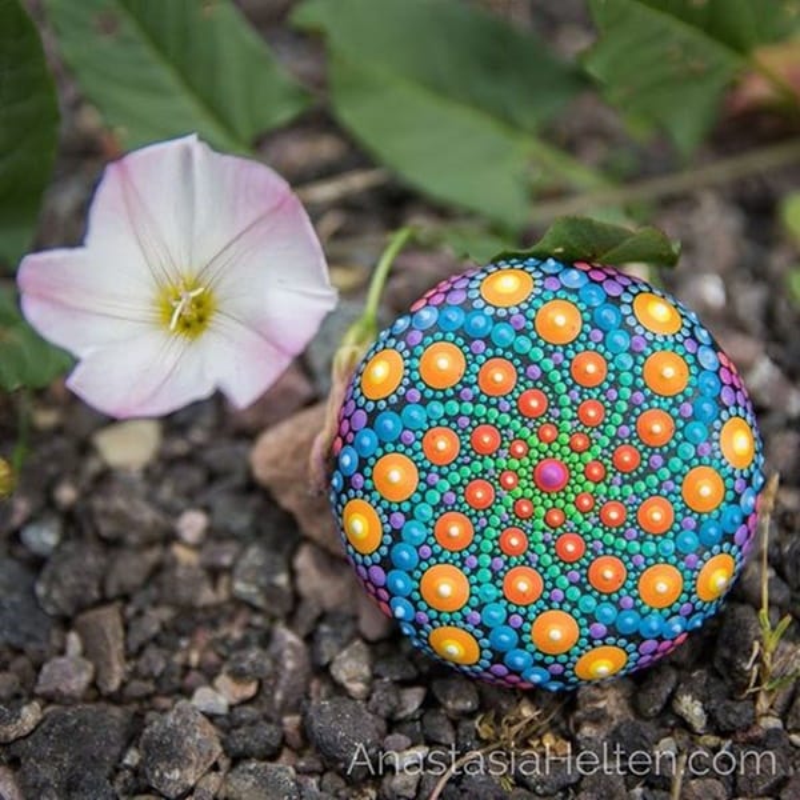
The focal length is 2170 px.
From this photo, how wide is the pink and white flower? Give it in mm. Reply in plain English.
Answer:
I'd say 26 millimeters.
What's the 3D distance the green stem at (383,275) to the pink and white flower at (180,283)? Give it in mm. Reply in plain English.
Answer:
About 21 millimeters.
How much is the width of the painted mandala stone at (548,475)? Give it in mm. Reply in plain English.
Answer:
Probably around 38 millimeters.
